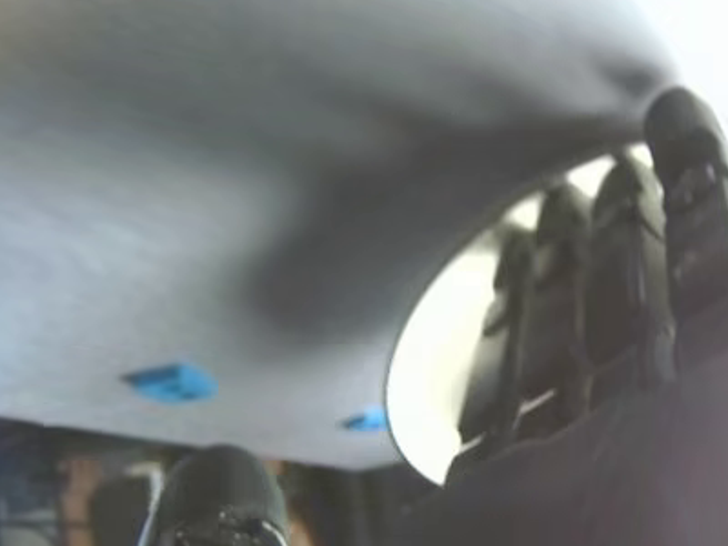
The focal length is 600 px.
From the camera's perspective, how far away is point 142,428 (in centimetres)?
41.5

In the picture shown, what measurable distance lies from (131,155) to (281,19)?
0.181 feet

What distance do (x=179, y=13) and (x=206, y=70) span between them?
1.5 cm

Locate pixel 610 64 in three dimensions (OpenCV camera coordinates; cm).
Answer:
(6.2, -5.3, 14.9)

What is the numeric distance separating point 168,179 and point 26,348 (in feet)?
0.43

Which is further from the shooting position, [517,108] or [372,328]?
[372,328]

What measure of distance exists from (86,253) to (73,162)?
0.154 feet

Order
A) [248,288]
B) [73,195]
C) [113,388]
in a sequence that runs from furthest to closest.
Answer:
1. [113,388]
2. [248,288]
3. [73,195]

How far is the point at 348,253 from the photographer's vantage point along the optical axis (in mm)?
226

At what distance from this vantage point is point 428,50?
138 mm

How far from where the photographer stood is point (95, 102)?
144mm

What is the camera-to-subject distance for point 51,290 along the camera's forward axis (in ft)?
0.72

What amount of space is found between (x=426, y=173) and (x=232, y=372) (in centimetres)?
19.7

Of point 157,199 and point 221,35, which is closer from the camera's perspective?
point 221,35

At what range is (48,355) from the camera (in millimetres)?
272

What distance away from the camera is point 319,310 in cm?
27.5

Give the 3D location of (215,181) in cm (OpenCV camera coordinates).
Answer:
(-3.8, -2.4, 17.5)

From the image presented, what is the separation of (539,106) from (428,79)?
0.112 feet

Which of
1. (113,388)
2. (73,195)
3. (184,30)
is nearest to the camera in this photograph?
(184,30)

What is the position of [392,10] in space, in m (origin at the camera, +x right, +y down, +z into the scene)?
(0.006, -0.052, 0.128)

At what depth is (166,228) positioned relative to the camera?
0.19 metres

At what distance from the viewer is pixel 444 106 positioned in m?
0.16
